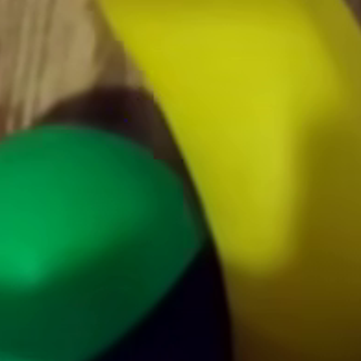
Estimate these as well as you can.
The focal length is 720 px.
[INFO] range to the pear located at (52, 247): 14.9 cm
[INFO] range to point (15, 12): 19.9 cm
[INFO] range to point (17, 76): 20.2 cm
